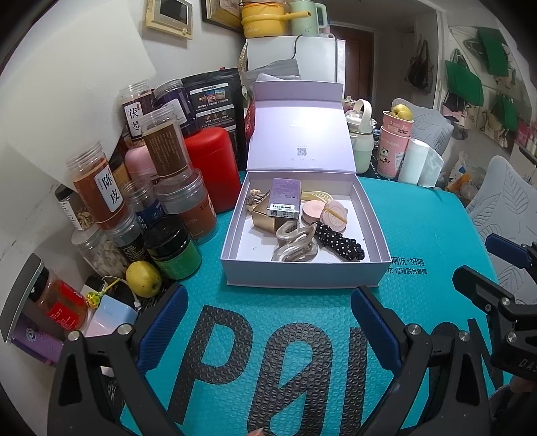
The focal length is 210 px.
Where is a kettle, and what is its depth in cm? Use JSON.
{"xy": [360, 134], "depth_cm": 41.5}
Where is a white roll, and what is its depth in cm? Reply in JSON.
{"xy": [414, 161], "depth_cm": 40.8}
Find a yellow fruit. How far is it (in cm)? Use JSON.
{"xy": [143, 278], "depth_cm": 24.8}
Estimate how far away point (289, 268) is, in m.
0.243
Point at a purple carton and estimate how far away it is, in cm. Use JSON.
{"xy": [284, 198], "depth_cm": 32.9}
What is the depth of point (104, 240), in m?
0.254
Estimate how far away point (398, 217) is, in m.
0.360
